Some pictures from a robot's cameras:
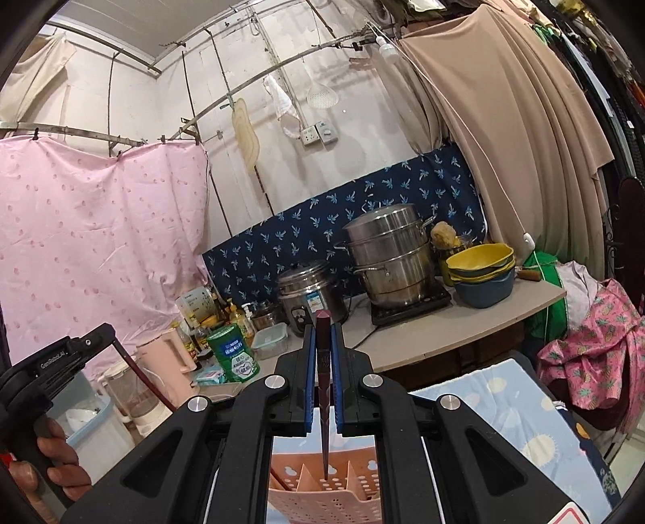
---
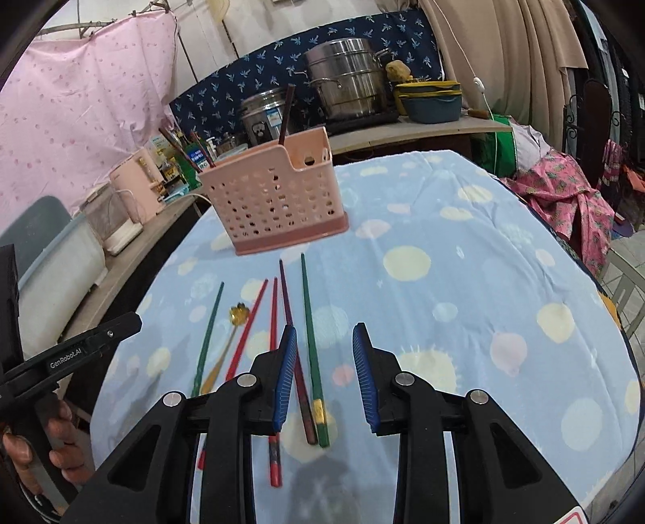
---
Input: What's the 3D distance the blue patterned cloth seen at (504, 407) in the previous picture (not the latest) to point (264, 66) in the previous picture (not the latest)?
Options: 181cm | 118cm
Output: 181cm
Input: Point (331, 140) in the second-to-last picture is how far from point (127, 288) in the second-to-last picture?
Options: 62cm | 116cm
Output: 116cm
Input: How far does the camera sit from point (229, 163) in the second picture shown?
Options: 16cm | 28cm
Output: 28cm
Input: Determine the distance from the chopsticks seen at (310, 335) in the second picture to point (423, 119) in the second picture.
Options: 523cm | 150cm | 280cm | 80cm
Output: 80cm
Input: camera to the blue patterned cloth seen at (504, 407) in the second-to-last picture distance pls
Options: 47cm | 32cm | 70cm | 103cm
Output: 32cm
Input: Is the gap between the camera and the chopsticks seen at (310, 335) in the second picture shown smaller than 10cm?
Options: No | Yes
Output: No
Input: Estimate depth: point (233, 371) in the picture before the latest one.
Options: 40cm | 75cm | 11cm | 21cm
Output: 75cm
